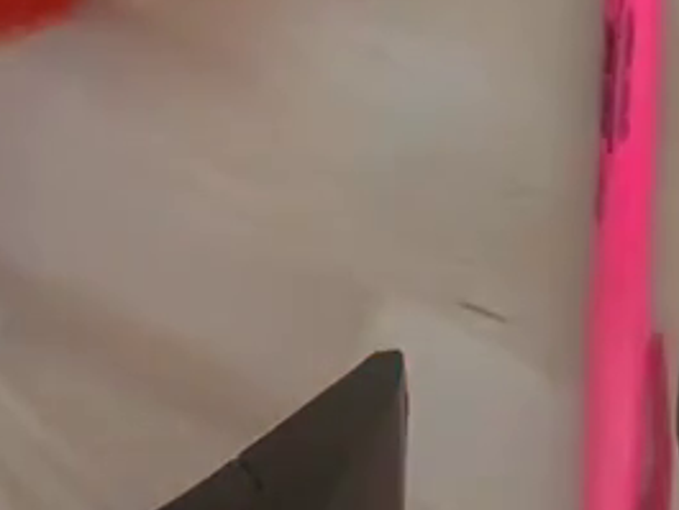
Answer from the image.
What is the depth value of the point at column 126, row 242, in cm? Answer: About 18.4cm
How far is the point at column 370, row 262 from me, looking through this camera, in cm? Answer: About 16.6cm
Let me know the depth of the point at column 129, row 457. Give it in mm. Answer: About 196mm
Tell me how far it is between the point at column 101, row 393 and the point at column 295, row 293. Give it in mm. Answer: About 54mm
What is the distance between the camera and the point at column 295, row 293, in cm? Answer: About 17.3cm
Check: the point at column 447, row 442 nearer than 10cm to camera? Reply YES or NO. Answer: NO
